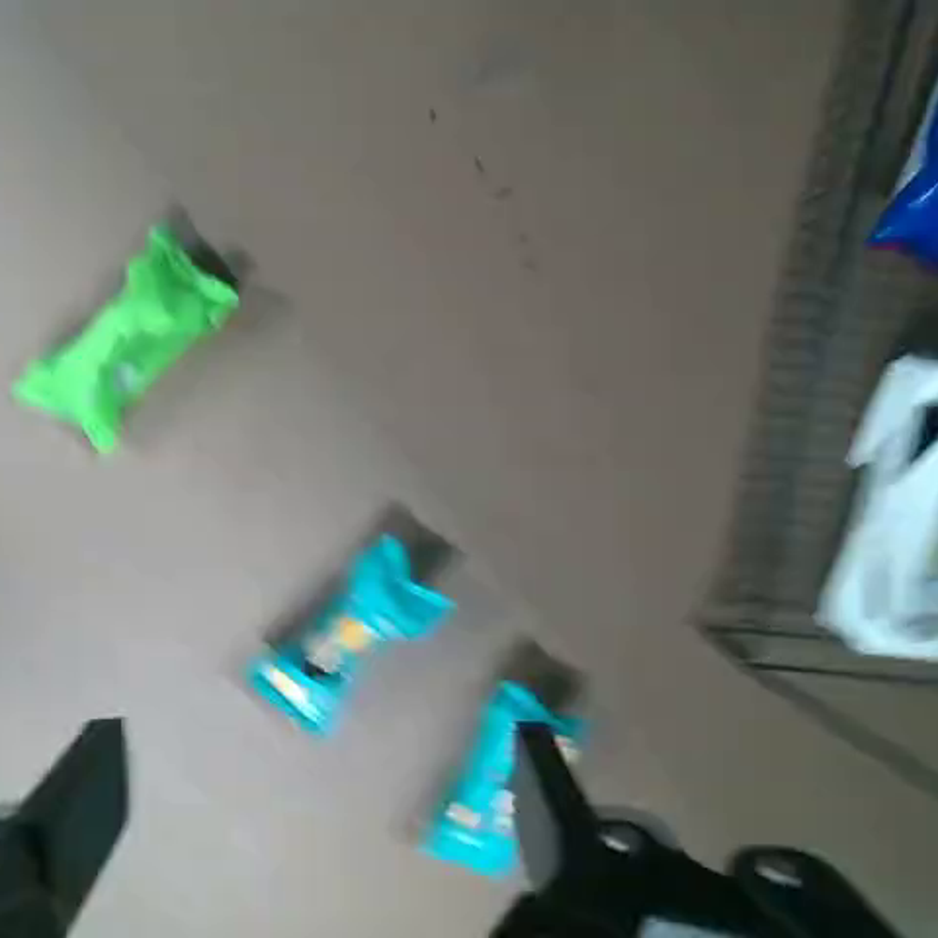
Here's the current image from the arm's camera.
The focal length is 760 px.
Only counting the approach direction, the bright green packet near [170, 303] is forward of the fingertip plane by 25.2 centimeters.
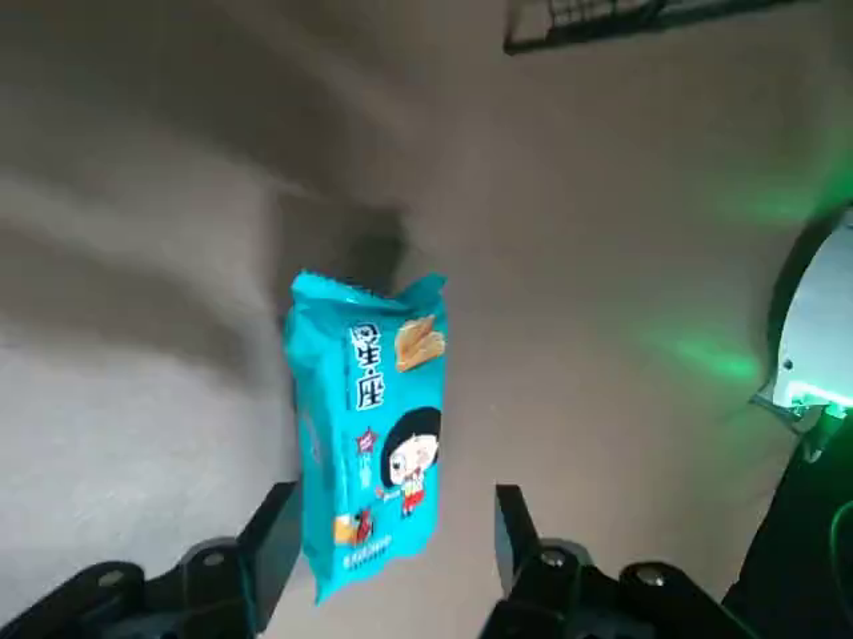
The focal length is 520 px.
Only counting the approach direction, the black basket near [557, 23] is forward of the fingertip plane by 6.9 centimeters.
